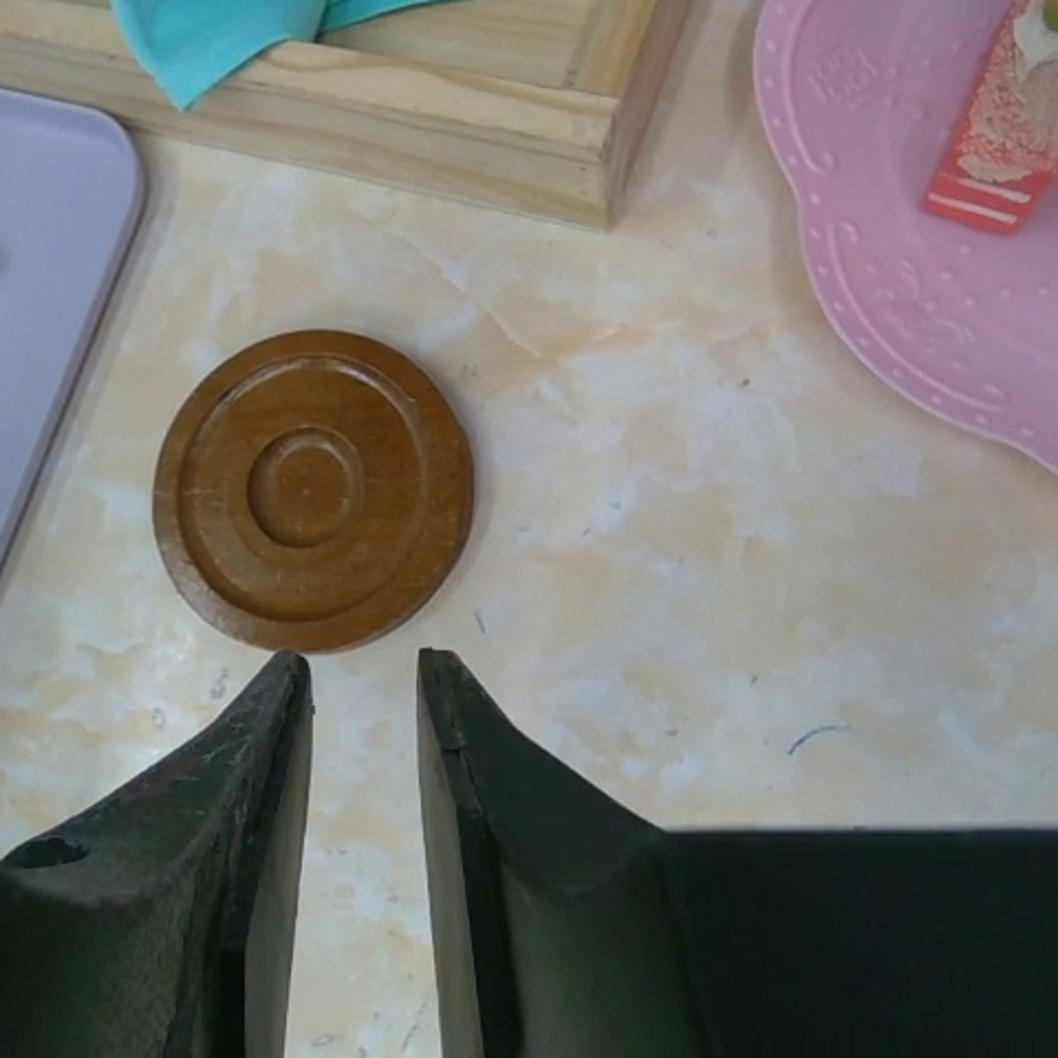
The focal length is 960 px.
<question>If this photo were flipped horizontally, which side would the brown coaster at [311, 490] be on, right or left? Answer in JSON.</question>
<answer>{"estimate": "right"}</answer>
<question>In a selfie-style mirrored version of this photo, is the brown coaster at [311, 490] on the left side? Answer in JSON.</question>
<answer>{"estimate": "no"}</answer>
